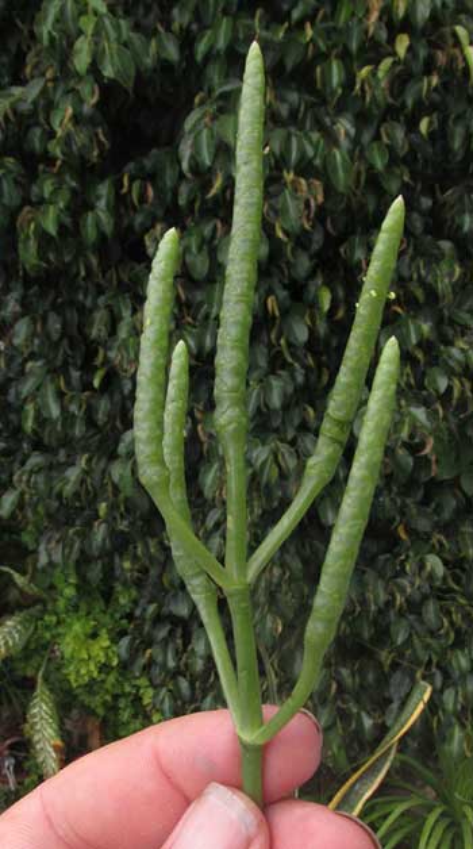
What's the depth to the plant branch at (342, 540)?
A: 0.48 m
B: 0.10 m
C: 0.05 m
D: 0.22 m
D
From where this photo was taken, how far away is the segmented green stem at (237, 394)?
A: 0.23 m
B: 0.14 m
A
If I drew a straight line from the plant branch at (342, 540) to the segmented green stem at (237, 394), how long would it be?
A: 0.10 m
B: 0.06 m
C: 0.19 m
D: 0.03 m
D
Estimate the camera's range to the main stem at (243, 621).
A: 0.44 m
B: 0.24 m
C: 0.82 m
B
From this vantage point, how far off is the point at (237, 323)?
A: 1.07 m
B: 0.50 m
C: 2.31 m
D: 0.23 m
D
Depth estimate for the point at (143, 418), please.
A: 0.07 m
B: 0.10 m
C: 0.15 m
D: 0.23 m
D
